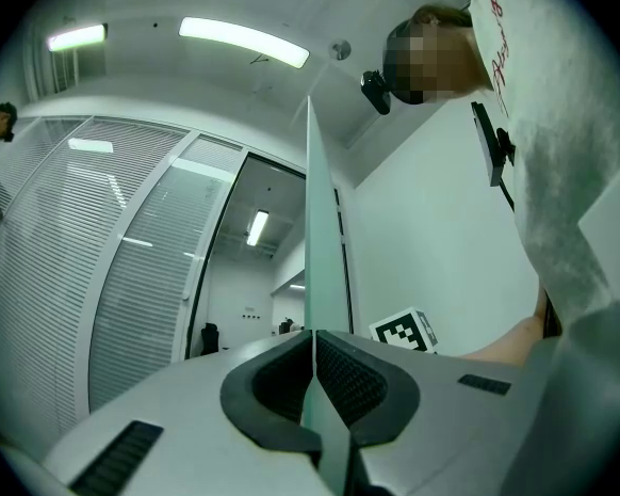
### Need the closer of the point at (295, 102) and the point at (261, 124) to the camera.
the point at (261, 124)

### From the camera's point of view, is the point at (292, 235) more than 2.3 m away? Yes or no?
yes

### Are the camera and the point at (204, 184) separated by more than 1.2 m? Yes or no?
no

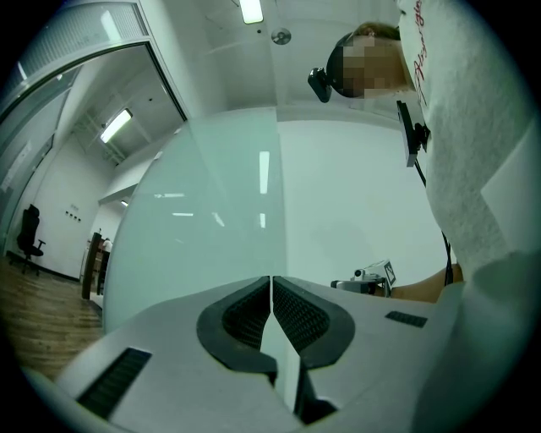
### Need the closer of the point at (339, 128) and the point at (336, 183) to the camera.
the point at (336, 183)

### From the camera's point of view, is the point at (199, 106) more than 0.51 m away? Yes or no?
yes

### Are the camera and the point at (222, 185) separated by more than 0.8 m? Yes or no?
no

